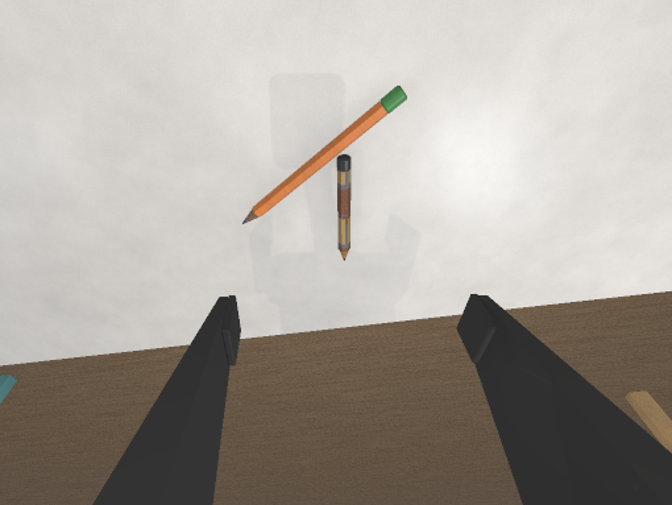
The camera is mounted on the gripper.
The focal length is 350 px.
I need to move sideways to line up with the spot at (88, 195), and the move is 16.8cm to the left.
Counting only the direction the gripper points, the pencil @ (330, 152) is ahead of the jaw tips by 13.8cm.
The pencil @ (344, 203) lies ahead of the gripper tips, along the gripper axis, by 13.8cm.
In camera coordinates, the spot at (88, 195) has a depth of 24.9cm.
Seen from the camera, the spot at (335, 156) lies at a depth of 22.7cm.
